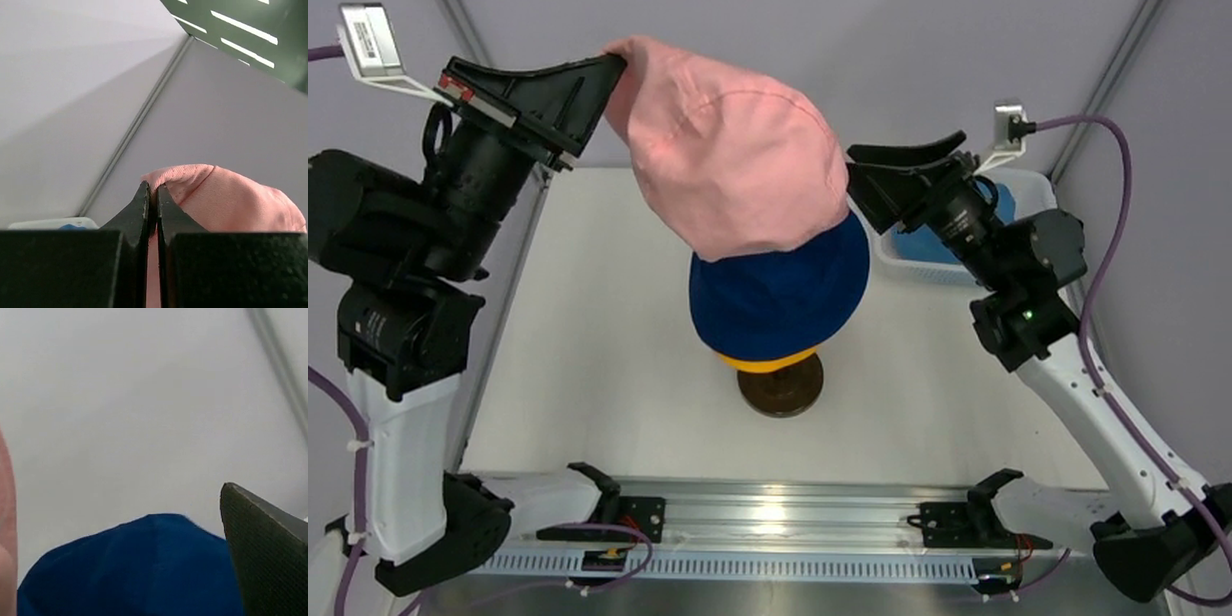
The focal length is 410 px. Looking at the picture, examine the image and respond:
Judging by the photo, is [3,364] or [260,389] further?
[260,389]

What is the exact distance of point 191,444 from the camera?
2.867 feet

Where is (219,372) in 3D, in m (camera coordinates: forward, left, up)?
(0.862, -0.134, 0.186)

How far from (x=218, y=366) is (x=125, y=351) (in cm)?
20.0

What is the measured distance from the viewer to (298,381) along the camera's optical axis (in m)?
0.895

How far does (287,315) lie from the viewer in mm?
803

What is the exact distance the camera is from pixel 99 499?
83.2 cm

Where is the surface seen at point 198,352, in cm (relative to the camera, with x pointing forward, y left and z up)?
(83.9, -8.9, 22.2)

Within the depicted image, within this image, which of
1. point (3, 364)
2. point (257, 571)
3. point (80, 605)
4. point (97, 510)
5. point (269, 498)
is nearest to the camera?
point (257, 571)

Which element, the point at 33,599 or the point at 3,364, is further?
the point at 3,364

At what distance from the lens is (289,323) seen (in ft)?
2.665

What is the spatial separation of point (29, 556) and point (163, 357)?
0.479 metres

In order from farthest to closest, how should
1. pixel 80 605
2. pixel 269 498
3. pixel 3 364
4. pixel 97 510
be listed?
pixel 269 498 → pixel 97 510 → pixel 3 364 → pixel 80 605

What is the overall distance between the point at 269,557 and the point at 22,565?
2.548 feet

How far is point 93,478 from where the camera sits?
818mm

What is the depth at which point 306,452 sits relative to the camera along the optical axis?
970 mm

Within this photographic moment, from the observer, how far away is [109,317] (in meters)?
0.767

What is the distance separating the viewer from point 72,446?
2.595 ft

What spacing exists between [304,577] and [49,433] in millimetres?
723

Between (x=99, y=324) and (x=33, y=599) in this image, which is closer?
(x=33, y=599)

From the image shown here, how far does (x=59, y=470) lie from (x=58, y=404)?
0.424 ft

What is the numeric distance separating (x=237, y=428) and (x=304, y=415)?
155 mm

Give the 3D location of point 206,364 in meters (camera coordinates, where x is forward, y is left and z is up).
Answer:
(0.850, -0.106, 0.201)
